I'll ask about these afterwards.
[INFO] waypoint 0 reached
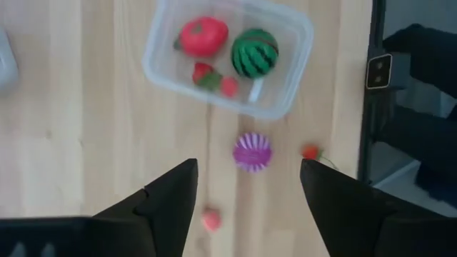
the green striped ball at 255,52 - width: 6.1 cm
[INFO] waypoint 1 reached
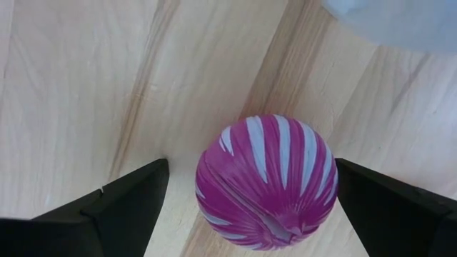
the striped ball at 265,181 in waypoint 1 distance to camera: 7.6 cm
